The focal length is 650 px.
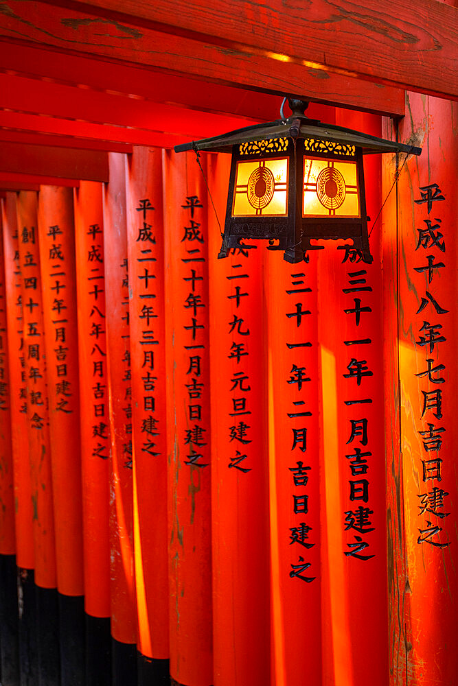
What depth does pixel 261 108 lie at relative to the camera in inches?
138

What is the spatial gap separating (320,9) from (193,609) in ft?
12.4

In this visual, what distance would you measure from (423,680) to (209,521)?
174 centimetres

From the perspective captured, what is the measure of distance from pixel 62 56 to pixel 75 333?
3631 millimetres

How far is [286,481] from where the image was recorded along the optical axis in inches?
149

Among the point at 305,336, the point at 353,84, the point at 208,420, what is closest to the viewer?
the point at 353,84

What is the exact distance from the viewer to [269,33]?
2174 mm

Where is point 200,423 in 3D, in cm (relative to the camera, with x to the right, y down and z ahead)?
(-20, 55, 444)

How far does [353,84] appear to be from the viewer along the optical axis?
2.84 m

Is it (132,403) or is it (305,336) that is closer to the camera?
(305,336)

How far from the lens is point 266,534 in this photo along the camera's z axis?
4230 millimetres

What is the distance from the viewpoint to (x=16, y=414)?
717 centimetres

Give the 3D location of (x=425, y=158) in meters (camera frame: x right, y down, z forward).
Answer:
(0.95, -0.89, 3.13)

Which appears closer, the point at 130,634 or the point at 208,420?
the point at 208,420

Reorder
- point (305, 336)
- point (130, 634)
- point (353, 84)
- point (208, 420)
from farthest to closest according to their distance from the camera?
point (130, 634) → point (208, 420) → point (305, 336) → point (353, 84)

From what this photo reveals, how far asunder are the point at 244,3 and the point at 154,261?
2.78 metres

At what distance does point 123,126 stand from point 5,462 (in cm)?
499

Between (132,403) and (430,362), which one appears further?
(132,403)

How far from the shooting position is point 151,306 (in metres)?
4.82

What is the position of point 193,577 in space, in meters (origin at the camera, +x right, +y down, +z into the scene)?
(-0.25, 1.62, 4.50)

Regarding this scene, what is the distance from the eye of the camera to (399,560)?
3322mm

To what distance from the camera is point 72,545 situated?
6121 millimetres

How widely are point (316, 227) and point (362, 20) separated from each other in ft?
2.60
